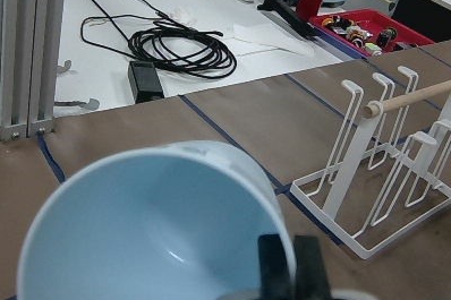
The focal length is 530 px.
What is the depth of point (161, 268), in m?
0.203
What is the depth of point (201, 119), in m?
0.782
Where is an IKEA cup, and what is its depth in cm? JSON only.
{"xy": [151, 232], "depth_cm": 20.7}
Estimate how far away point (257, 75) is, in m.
1.119
